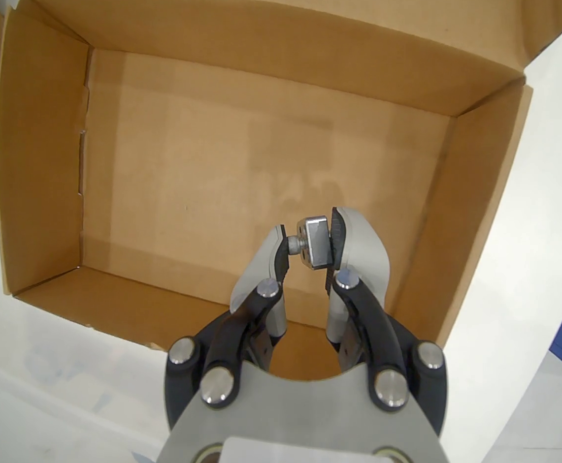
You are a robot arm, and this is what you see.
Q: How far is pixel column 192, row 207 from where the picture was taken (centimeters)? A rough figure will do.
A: 21
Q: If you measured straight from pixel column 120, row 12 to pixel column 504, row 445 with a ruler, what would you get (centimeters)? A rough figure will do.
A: 175
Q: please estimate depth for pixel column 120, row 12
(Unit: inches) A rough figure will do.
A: 6
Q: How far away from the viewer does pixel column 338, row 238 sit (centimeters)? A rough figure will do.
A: 11
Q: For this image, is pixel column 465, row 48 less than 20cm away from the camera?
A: Yes
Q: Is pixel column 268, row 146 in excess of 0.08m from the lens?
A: Yes
